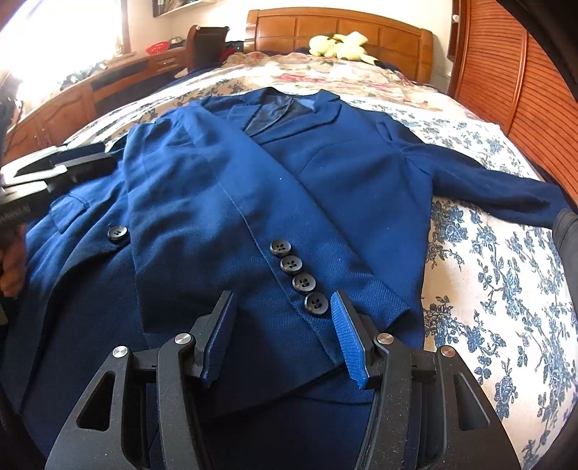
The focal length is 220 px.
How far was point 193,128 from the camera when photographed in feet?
0.902

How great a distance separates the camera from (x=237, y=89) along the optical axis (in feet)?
1.672

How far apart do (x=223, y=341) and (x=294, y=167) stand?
6.93 inches

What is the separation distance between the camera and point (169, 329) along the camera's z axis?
98 mm

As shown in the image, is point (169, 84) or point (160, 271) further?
point (169, 84)

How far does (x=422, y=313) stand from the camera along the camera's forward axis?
0.336ft

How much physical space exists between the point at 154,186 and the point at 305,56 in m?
1.458

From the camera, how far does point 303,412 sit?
0.077 m

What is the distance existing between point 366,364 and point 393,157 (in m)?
0.213

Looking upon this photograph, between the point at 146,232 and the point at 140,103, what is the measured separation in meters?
0.806

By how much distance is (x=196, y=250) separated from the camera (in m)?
0.129

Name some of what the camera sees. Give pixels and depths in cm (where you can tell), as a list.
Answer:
- floral-sheeted bed [488,289]
- dark blue woven suit jacket [325,174]: 19.7 cm

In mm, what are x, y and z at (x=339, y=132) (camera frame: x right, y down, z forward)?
(79, -152, 282)

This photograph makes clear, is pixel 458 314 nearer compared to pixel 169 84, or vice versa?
pixel 458 314

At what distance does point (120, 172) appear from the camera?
216 millimetres

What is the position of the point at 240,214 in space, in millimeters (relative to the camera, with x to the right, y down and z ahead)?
(-31, -18, 160)

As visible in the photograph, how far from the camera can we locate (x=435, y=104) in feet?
1.685

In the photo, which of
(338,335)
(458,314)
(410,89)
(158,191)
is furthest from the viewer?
(410,89)
